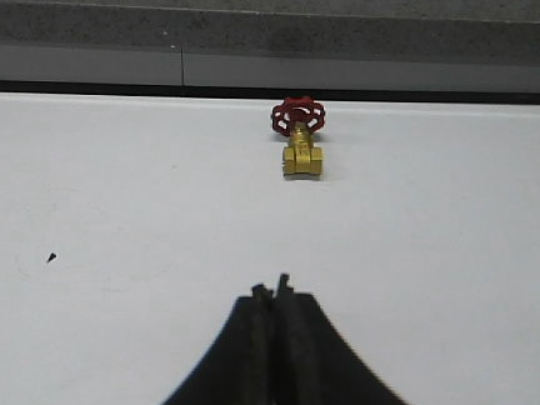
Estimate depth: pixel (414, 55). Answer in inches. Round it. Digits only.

24

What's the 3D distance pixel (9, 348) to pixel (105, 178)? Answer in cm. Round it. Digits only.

18

